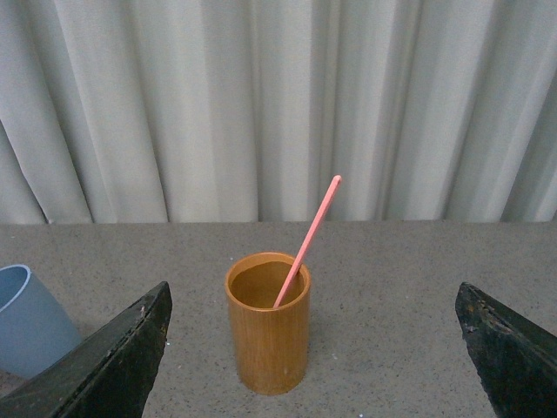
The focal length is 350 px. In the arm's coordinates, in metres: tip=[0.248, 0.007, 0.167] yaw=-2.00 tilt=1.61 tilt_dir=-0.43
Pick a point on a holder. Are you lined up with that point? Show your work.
Holder: at (268, 323)
Going straight down, the gripper lands: below the picture
Offset right in the picture ≈ -0.022 m
Offset up in the picture ≈ 0.147 m
Picture right, in the arm's axes = (cos(yaw), sin(yaw)) = (cos(-2.00), sin(-2.00)) = (-0.416, -0.909)
Picture up, in the arm's axes = (-sin(yaw), cos(yaw)) = (0.909, -0.416)
Move = offset right × picture right + offset up × picture up = -0.022 × (-0.416, -0.909) + 0.147 × (0.909, -0.416) = (0.143, -0.041) m
Target = tip + move = (0.248, 0.007) + (0.143, -0.041) = (0.391, -0.034) m
Length of the move = √(0.143² + (-0.041)²) = 0.149 m
Lined up (within 0.02 m)? 0.149 ≥ 0.02, so no
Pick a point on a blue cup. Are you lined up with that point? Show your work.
Blue cup: at (26, 318)
Going straight down, the gripper lands: below the picture
Offset right in the picture ≈ -0.249 m
Offset up in the picture ≈ 0.160 m
Picture right, in the arm's axes = (cos(yaw), sin(yaw)) = (cos(-2.00), sin(-2.00)) = (-0.416, -0.909)
Picture up, in the arm's axes = (-sin(yaw), cos(yaw)) = (0.909, -0.416)
Move = offset right × picture right + offset up × picture up = -0.249 × (-0.416, -0.909) + 0.160 × (0.909, -0.416) = (0.249, 0.160) m
Target = tip + move = (0.248, 0.007) + (0.249, 0.160) = (0.497, 0.167) m
Length of the move = √(0.249² + 0.160²) = 0.296 m
Lined up (within 0.02 m)? 0.296 ≥ 0.02, so no
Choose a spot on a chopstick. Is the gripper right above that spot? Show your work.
Chopstick: at (306, 243)
Going straight down, the gripper lands: below the picture
Offset right in the picture ≈ 0.015 m
Offset up in the picture ≈ 0.202 m
Picture right, in the arm's axes = (cos(yaw), sin(yaw)) = (cos(-2.00), sin(-2.00)) = (-0.416, -0.909)
Picture up, in the arm's axes = (-sin(yaw), cos(yaw)) = (0.909, -0.416)
Move = offset right × picture right + offset up × picture up = 0.015 × (-0.416, -0.909) + 0.202 × (0.909, -0.416) = (0.177, -0.098) m
Target = tip + move = (0.248, 0.007) + (0.177, -0.098) = (0.425, -0.091) m
Length of the move = √(0.177² + (-0.098)²) = 0.202 m
Lined up (within 0.02 m)? 0.202 ≥ 0.02, so no
